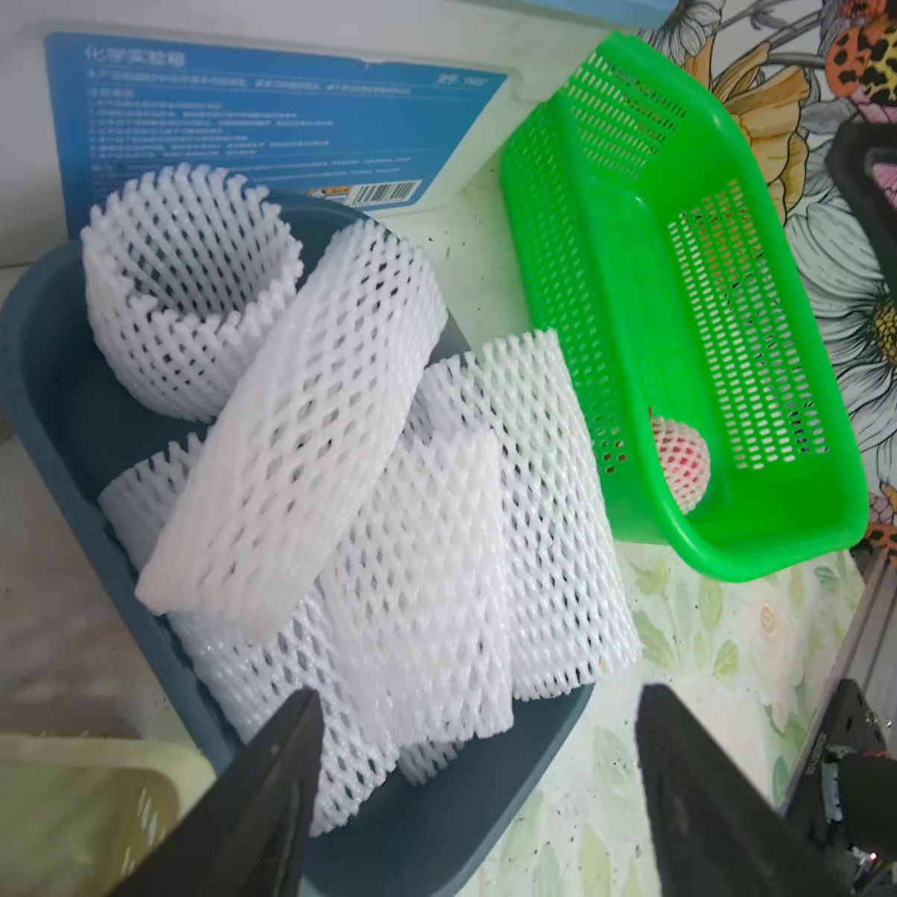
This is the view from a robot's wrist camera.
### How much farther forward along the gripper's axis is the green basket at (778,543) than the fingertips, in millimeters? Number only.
184

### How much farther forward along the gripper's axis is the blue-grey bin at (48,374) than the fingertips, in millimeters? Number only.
101

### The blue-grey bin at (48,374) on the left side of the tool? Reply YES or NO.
YES

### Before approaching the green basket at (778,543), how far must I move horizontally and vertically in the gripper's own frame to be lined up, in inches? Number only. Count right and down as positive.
+7.0, +4.2

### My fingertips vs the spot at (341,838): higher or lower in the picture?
higher

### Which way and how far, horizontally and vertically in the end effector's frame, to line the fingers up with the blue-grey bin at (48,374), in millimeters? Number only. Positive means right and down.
-150, -27

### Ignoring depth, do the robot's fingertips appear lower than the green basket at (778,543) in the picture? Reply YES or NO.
YES

